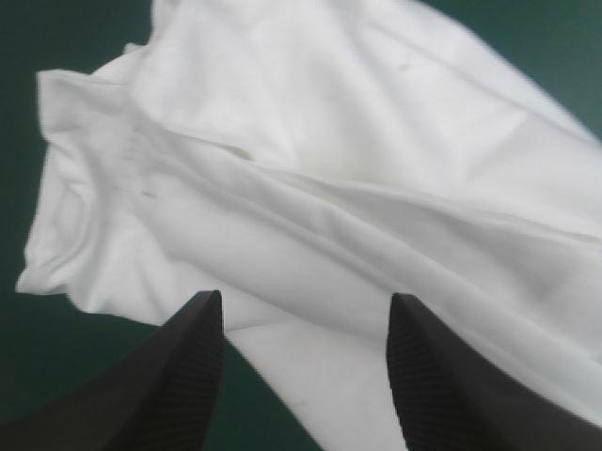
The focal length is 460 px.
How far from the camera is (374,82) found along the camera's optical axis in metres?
0.20

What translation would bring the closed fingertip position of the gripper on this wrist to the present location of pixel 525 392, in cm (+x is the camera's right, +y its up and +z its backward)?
(3.5, 0.1, 4.6)

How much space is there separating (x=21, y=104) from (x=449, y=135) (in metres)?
0.26

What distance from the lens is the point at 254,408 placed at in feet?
0.76

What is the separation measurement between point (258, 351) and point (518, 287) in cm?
12.3

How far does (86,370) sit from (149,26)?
7.95 inches

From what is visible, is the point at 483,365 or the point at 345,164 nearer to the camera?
the point at 483,365

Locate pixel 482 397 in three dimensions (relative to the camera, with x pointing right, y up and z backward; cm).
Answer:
(2.9, -3.1, -7.4)

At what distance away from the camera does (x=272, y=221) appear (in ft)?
0.74

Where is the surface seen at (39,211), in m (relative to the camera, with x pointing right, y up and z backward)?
(-0.162, -0.005, -0.291)

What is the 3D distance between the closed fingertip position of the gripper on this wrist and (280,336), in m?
0.11

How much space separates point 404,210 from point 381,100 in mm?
50

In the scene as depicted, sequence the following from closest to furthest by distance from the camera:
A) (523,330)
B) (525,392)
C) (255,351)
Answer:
(525,392), (523,330), (255,351)

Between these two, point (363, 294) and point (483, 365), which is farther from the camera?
point (363, 294)

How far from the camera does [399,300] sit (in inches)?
4.46

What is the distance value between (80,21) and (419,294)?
0.811 feet

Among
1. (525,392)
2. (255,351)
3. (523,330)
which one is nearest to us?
(525,392)

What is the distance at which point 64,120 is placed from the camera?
0.28 meters

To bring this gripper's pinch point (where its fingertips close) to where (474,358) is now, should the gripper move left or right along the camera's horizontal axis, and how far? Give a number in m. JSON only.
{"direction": "right", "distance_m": 0.031}

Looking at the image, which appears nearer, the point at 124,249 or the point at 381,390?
the point at 381,390

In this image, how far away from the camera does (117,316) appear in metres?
0.27

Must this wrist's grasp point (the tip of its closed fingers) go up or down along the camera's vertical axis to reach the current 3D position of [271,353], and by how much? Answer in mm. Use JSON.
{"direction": "down", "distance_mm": 41}

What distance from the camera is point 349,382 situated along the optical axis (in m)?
0.21

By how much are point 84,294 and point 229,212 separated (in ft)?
0.35

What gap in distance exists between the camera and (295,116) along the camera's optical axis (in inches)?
8.74

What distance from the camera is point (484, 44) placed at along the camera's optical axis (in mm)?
187

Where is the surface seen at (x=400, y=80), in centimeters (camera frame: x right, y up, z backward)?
(4.3, 5.3, -20.0)
